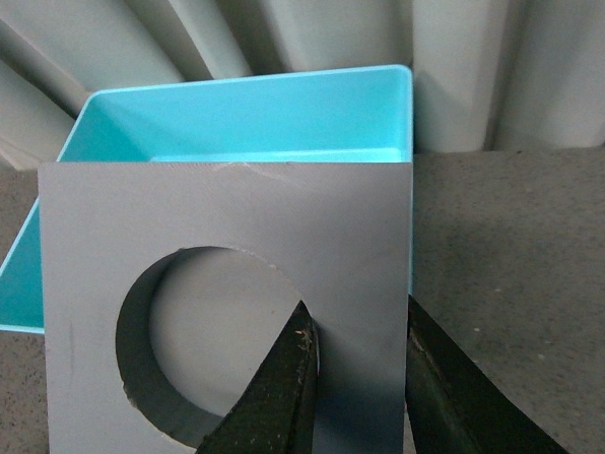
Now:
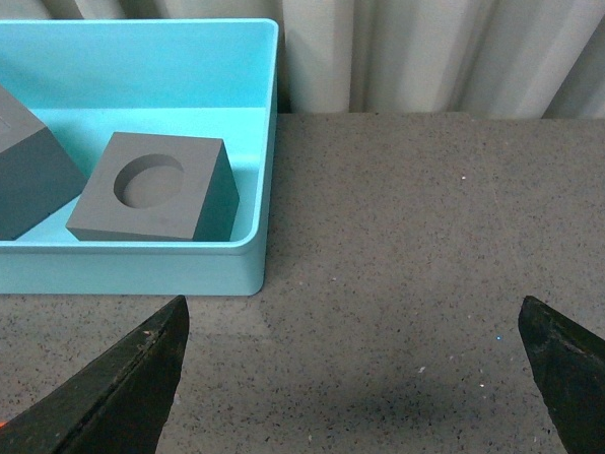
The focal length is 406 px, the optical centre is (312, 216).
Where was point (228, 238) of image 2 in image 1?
hidden
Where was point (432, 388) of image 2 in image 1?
out of view
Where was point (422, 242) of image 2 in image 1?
[580, 319]
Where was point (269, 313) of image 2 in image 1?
hidden
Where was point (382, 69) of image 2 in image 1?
[528, 100]
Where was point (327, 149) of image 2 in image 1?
[462, 198]
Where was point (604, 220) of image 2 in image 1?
out of view
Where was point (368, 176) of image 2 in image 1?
[511, 231]
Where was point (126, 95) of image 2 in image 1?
[254, 141]
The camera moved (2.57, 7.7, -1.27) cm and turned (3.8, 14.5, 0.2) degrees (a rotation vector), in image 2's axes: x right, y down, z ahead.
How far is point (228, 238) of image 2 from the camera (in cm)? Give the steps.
Same point in image 1: hidden, so can't triangulate
Depth by eye: about 35.1 cm
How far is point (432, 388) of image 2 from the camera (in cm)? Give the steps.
Same point in image 1: out of view, so can't triangulate
Depth by eye: about 28.7 cm
